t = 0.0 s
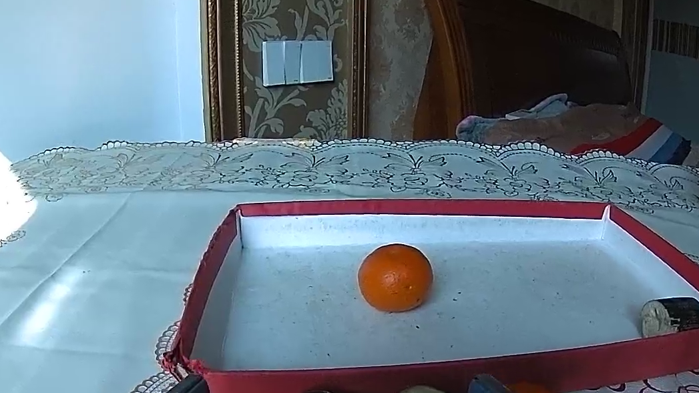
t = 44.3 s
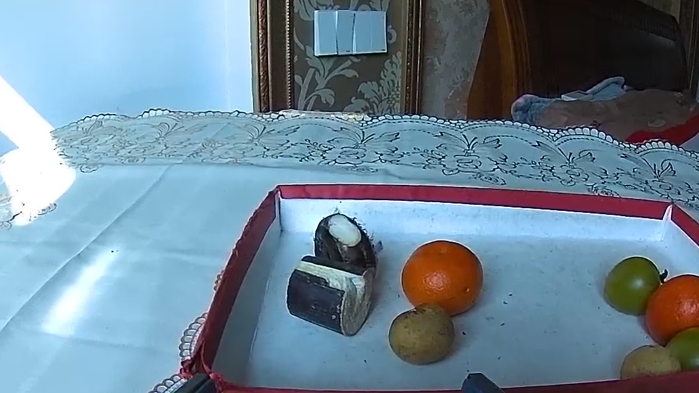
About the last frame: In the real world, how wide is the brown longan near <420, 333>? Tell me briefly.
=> Roughly 3.2 centimeters.
